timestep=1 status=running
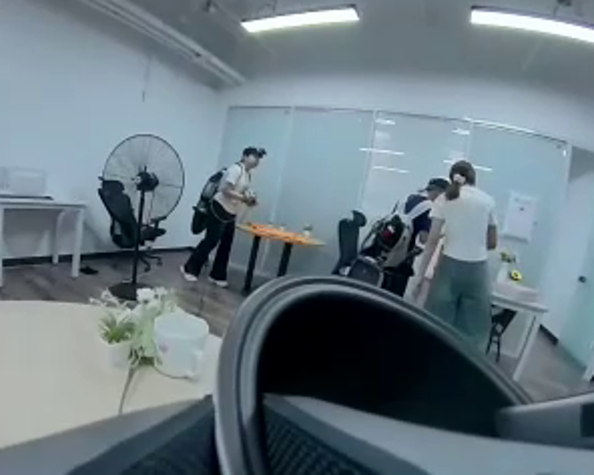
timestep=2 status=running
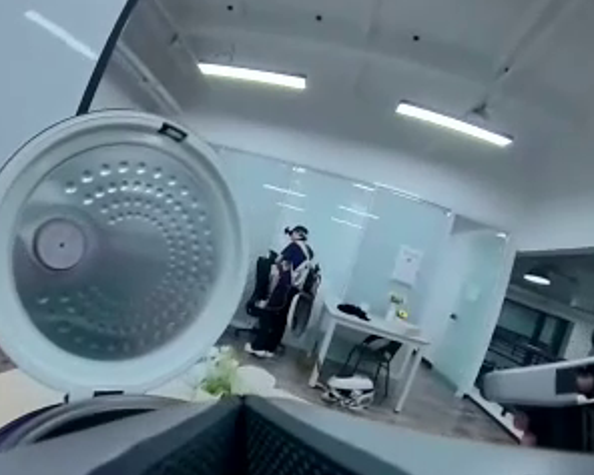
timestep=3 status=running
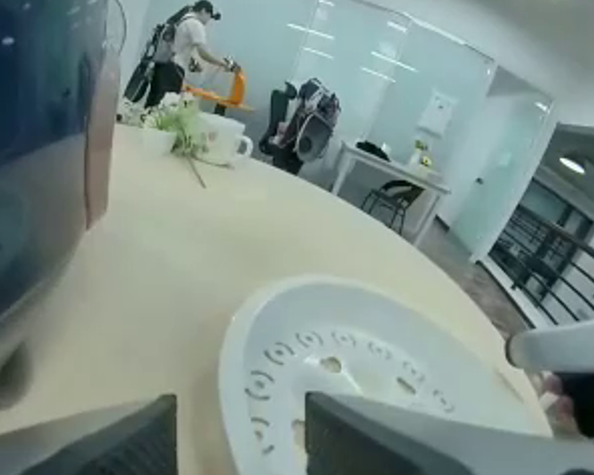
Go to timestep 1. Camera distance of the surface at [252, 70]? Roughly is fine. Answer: about 14 ft
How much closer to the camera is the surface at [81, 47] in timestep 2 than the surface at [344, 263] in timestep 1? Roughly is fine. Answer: 9 ft
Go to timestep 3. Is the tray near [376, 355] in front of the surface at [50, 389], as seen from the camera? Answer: nope
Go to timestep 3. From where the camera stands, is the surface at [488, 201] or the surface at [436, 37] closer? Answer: the surface at [436, 37]
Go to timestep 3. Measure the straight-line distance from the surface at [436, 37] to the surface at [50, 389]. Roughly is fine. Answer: about 14 ft
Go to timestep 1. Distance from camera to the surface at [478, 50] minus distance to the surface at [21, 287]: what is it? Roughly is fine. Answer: about 4 ft
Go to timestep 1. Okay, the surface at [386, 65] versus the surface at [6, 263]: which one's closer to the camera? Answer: the surface at [6, 263]
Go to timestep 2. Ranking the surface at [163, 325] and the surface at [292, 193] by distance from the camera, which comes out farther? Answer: the surface at [292, 193]
